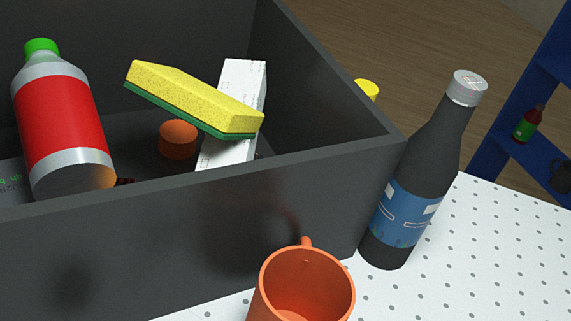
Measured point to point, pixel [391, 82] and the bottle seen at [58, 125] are 2.34 m apart.
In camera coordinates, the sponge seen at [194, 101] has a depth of 0.47 m.
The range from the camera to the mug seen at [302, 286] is 0.50 m.
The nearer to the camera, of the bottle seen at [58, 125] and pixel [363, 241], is the bottle seen at [58, 125].
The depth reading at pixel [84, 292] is 0.42 m.
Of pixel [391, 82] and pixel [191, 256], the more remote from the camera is pixel [391, 82].
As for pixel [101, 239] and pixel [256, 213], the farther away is pixel [256, 213].
